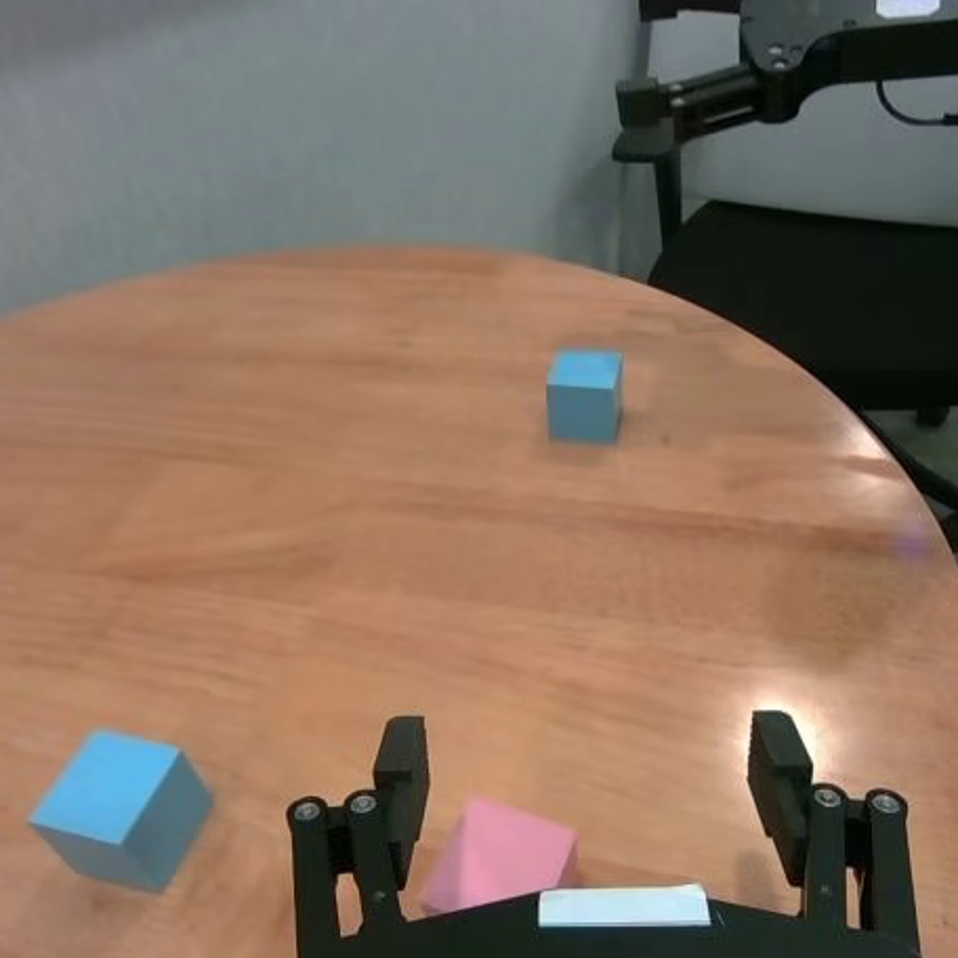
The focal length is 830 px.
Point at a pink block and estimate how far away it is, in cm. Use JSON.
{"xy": [507, 851], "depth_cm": 20.5}
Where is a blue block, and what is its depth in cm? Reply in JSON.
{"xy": [122, 814], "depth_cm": 21.9}
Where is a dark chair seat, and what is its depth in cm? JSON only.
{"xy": [912, 316], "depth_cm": 105.9}
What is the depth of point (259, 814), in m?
0.250
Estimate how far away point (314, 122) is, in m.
0.721
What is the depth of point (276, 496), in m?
0.361
